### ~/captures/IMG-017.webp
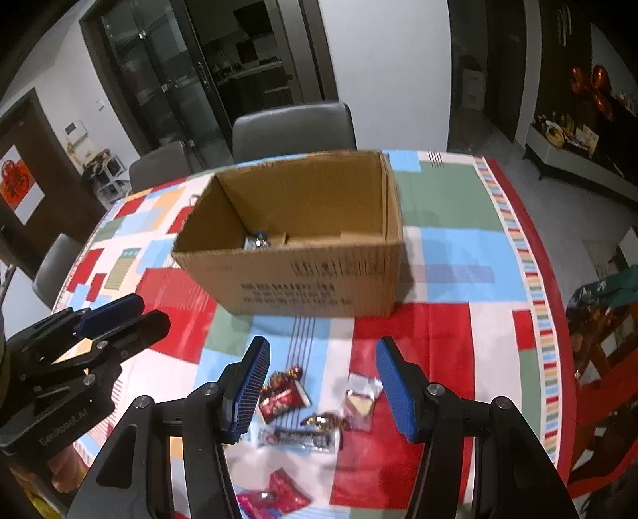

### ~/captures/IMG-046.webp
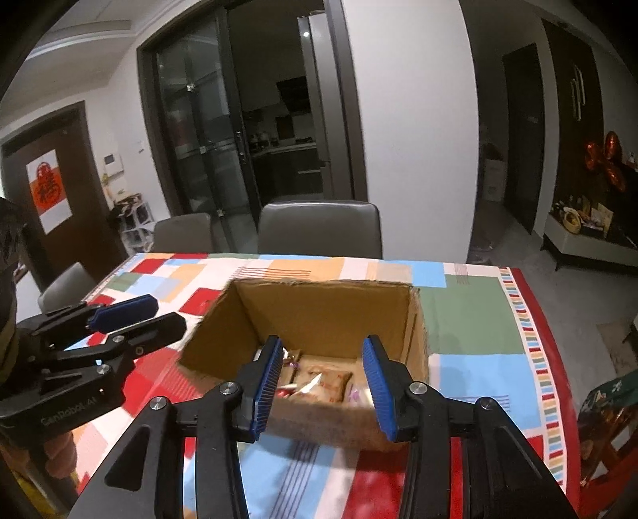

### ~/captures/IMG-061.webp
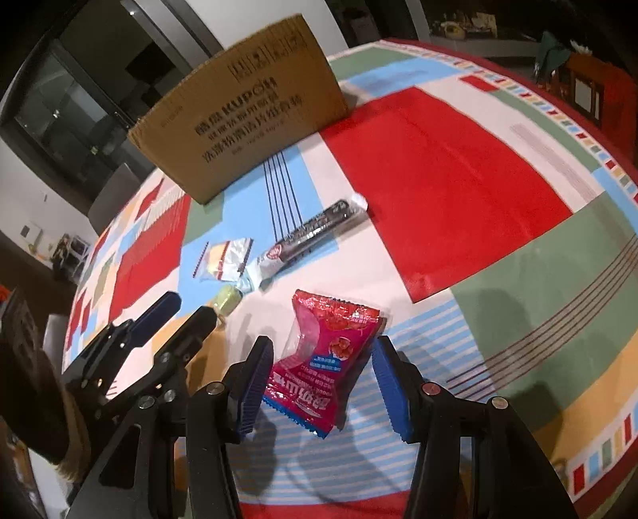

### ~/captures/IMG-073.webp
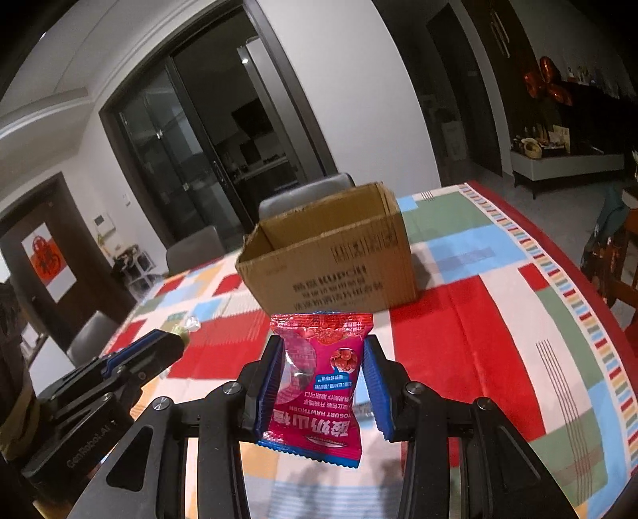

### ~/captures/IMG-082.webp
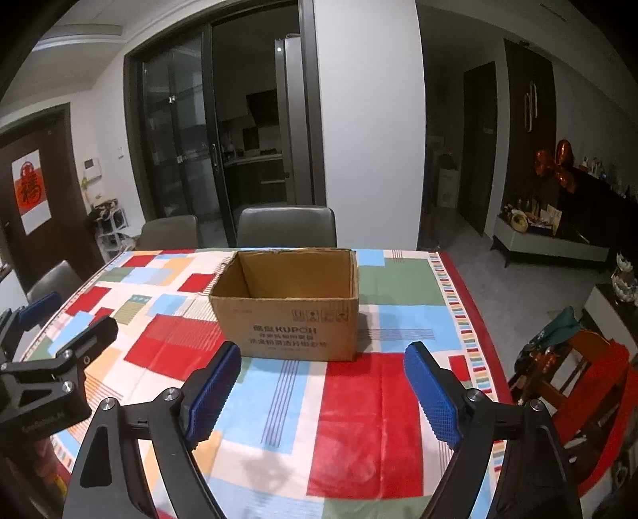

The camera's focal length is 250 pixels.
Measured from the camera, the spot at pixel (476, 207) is 257.1 centimetres away.
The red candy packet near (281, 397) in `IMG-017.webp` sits 25.5 centimetres from the camera.
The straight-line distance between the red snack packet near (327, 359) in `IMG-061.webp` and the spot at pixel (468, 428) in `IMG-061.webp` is 7.9 centimetres.
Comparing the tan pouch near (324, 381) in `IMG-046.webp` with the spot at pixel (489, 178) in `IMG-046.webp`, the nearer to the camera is the tan pouch near (324, 381) in `IMG-046.webp`.
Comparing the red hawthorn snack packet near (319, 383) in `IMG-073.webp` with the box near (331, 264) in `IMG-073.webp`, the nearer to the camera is the red hawthorn snack packet.
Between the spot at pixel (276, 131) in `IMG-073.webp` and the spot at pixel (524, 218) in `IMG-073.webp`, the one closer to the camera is the spot at pixel (524, 218) in `IMG-073.webp`.
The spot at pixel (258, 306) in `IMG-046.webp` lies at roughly 33.1 centimetres from the camera.
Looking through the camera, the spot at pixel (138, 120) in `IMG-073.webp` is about 124.5 centimetres away.
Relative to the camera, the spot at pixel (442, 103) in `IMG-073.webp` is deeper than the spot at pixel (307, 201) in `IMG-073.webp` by 170.9 centimetres.
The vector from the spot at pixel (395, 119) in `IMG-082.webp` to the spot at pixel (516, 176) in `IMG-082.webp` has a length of 162.9 centimetres.
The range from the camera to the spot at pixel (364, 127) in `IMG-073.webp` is 119.5 centimetres.
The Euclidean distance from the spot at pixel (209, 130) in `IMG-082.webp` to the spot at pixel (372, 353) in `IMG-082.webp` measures 168.8 centimetres.
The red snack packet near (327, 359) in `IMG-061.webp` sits 12.5 centimetres from the camera.
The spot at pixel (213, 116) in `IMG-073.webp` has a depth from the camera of 289.4 centimetres.
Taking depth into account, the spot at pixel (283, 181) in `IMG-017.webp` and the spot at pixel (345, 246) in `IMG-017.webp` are 17.2 centimetres apart.
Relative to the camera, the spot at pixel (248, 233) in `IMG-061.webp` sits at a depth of 23.2 centimetres.
